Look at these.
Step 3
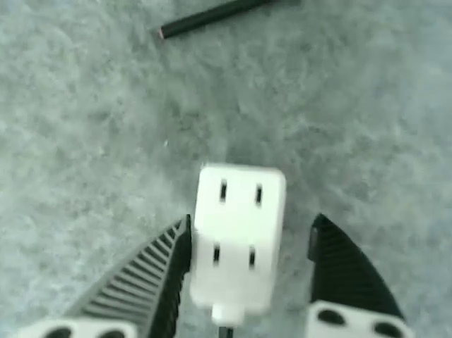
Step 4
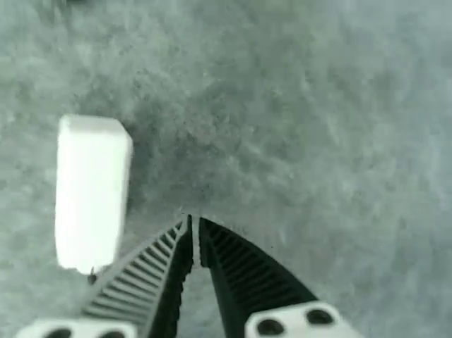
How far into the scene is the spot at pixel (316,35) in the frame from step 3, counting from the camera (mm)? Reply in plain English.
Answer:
Looks like 109 mm.
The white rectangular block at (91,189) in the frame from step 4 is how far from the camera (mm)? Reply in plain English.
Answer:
The depth is 108 mm.
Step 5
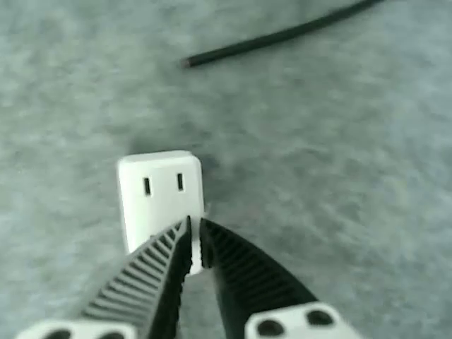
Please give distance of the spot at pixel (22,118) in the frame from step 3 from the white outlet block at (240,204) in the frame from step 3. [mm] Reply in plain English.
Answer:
The distance is about 85 mm.
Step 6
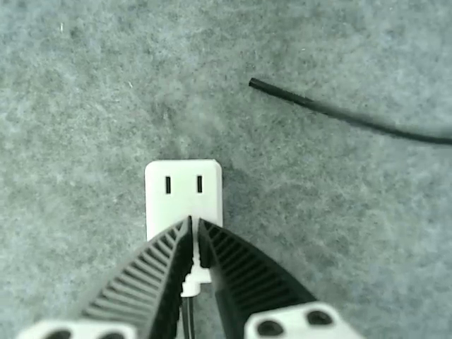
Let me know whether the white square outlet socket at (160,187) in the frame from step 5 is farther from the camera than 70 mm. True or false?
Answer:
True
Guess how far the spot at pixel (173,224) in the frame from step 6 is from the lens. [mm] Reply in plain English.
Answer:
The spot at pixel (173,224) in the frame from step 6 sits about 120 mm away.
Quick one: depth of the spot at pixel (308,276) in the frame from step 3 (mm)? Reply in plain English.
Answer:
Approximately 148 mm.
